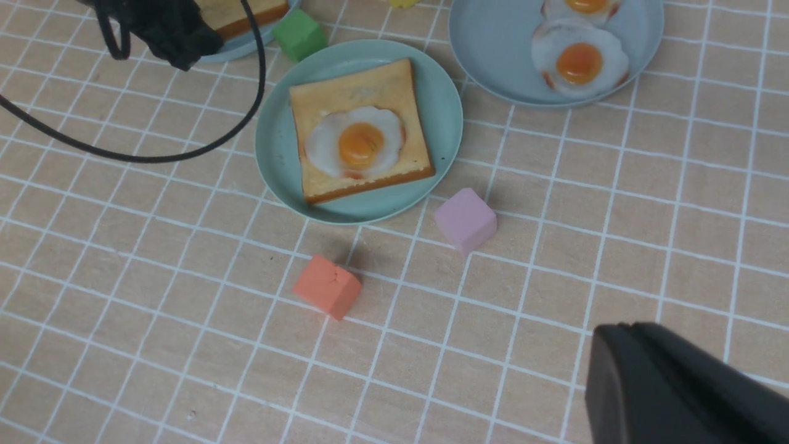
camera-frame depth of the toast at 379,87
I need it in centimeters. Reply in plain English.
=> The toast at 379,87 appears at a camera distance of 50.3 centimeters.
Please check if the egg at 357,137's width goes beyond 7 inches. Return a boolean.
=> False
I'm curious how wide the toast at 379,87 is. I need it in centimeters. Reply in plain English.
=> A gripper closing on the toast at 379,87 needs an opening of about 11.0 centimeters.
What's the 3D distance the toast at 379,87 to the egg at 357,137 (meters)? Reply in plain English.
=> distance from the toast at 379,87 to the egg at 357,137 is roughly 0.060 meters
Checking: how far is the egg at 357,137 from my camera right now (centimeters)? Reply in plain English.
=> In this image, the depth of the egg at 357,137 is roughly 47.5 centimeters.
